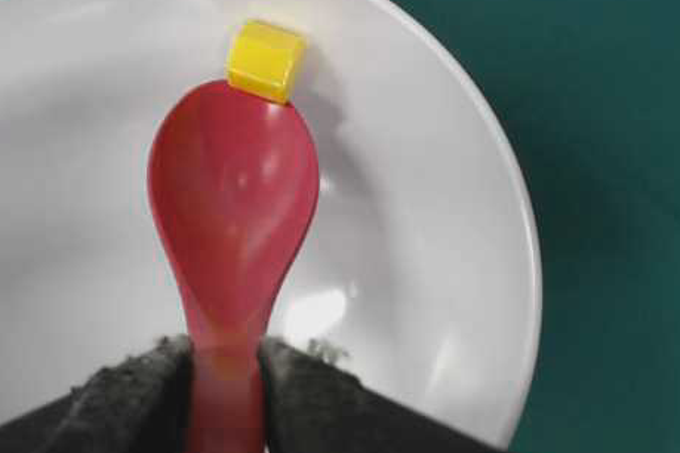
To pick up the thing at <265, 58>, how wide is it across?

approximately 0.014 m

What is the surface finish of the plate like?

Smooth and glossy

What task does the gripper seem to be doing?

Scooping up a small block

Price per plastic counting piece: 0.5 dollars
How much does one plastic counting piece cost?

One plastic counting piece costs 0.5 dollars.

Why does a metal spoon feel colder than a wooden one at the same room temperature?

Metal conducts heat away from your hand faster than wood does.

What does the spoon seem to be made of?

Plastic

